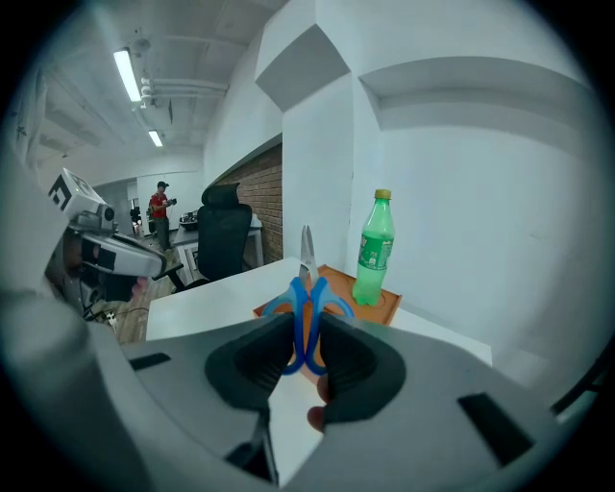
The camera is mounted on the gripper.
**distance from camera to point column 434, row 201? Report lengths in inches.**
14.8 in

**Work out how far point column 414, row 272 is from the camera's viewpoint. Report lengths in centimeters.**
46.9 cm

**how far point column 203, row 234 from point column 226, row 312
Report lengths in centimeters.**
81.0 cm

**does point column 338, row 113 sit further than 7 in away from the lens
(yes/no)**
Yes

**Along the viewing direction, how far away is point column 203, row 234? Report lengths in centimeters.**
90.4 cm

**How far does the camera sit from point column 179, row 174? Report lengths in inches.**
129.2 in

